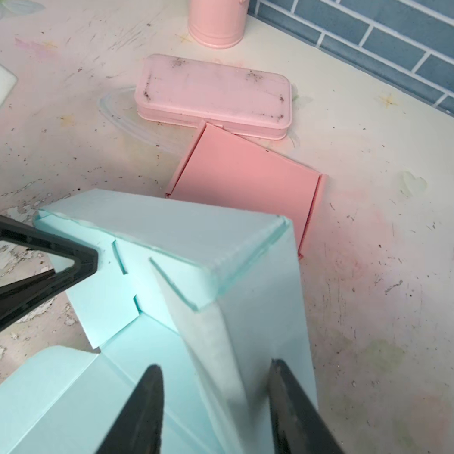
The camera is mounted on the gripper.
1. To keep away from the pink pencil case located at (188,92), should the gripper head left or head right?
right
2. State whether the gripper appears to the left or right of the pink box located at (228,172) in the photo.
left
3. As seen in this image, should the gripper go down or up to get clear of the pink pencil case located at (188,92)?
down
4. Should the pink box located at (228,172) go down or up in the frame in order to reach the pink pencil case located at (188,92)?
up
